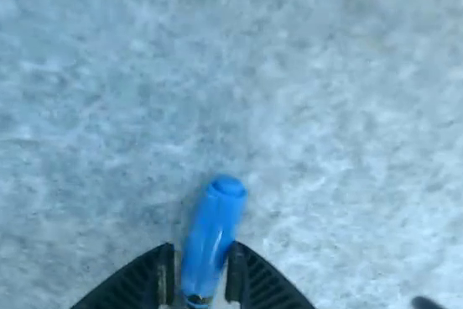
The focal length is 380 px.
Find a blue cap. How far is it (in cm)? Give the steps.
Pixel: (212, 234)
Edges: (191, 295), (231, 177)
Span in pixels = sqrt((231 - 191)**2 + (295 - 177)**2) = 125 px
Physical span ~ 4.1 cm
Depth = focal length * physical span / span in pixels = 380 * 4.1 / 125 = 12.5 cm
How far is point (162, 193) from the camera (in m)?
0.121
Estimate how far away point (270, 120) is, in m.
0.110
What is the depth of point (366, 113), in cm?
10.9
